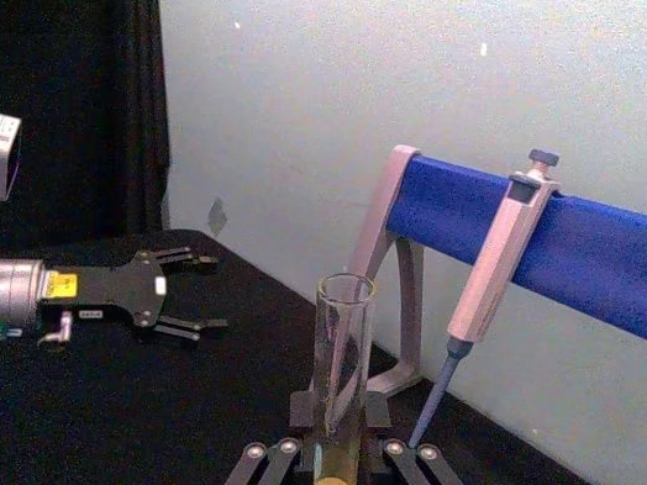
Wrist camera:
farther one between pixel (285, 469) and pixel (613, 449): pixel (613, 449)
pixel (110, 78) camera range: 37 inches
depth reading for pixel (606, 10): 15 inches
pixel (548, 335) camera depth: 18 inches
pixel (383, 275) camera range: 24 inches
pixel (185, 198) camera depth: 39 inches
